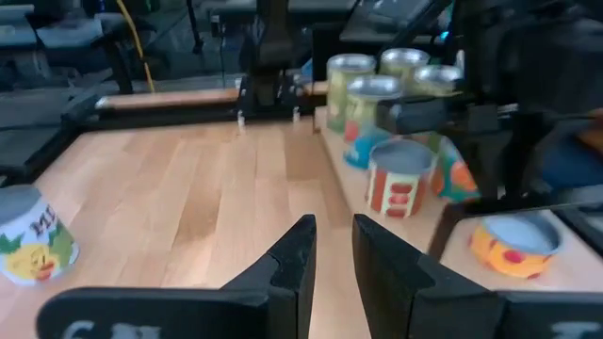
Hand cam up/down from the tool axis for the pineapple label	down
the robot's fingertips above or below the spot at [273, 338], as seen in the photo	above
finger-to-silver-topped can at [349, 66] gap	0.356 metres
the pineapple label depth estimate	0.299 metres
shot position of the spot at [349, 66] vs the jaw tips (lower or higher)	higher
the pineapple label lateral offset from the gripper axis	left 0.274 metres
